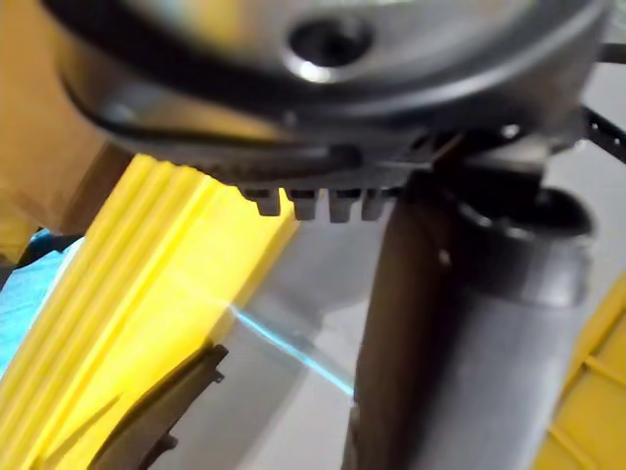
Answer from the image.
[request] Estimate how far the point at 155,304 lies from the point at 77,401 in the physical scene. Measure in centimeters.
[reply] 8.4 cm.
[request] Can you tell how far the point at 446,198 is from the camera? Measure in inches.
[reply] 2.0 in.
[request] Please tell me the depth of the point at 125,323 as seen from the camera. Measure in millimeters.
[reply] 201 mm.
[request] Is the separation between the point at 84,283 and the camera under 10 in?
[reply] Yes.
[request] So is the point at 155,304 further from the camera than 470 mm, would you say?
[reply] No.
